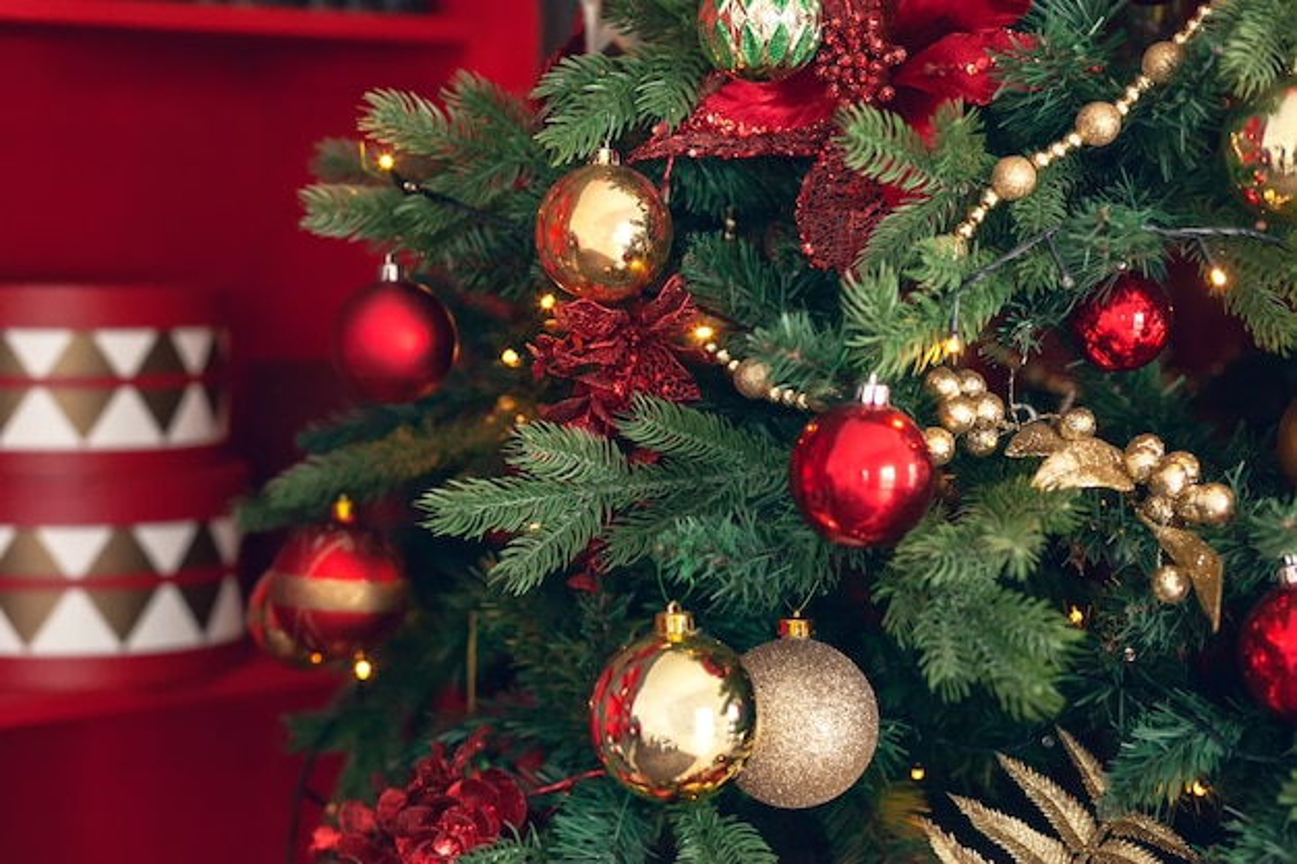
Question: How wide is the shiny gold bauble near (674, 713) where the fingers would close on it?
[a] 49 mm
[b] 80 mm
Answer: b

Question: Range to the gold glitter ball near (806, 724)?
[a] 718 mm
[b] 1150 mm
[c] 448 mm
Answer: b

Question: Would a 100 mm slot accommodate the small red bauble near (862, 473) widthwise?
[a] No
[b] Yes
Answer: b

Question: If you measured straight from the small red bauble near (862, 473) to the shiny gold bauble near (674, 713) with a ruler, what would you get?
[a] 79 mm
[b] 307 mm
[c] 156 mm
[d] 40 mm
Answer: c

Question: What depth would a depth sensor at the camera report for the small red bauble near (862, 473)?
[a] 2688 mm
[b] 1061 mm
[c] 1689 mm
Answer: b

